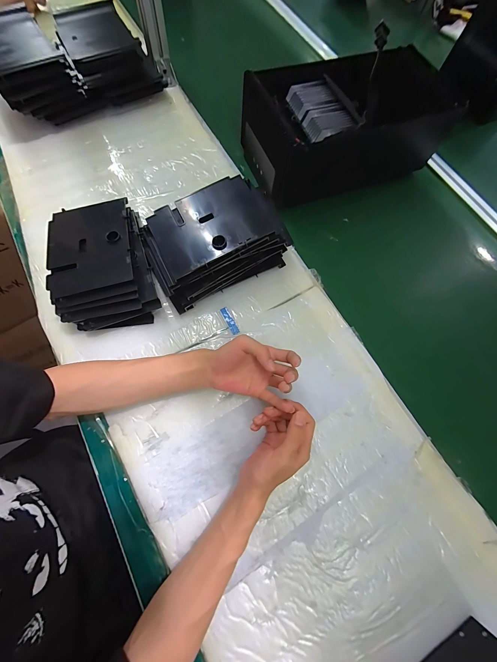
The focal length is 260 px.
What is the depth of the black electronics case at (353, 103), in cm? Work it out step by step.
Edge pixels: (243, 153), (445, 82)
Actual size ~ 41.3 cm
Size in the image = sqrt((445 - 243)**2 + (153 - 82)**2) = 214 px
Distance = focal length * actual size / size in the image = 260 * 41.3 / 214 = 50.2 cm
